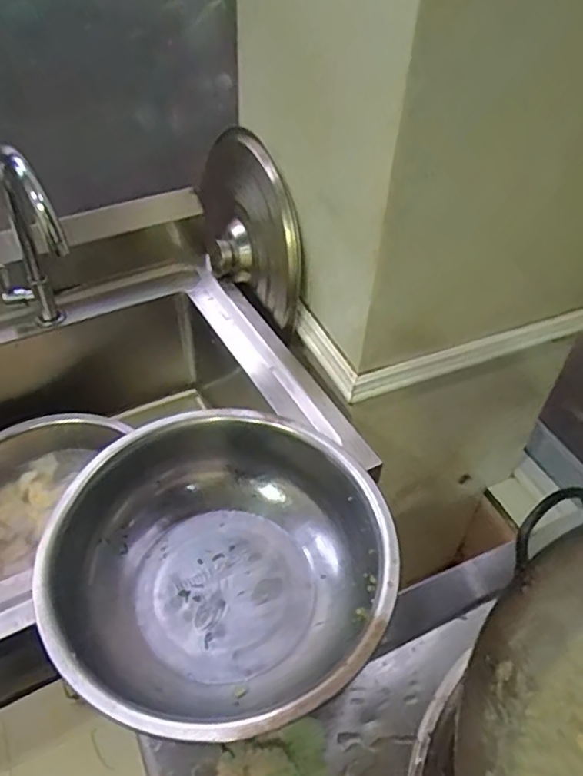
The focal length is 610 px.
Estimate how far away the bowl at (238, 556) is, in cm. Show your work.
Opposite edges: (32, 575), (400, 575)
True size ≈ 37.3 cm
Size in the image = 400 - 32 = 368 px
Depth = focal length * true size / size in the image = 610 * 37.3 / 368 = 61.8 cm
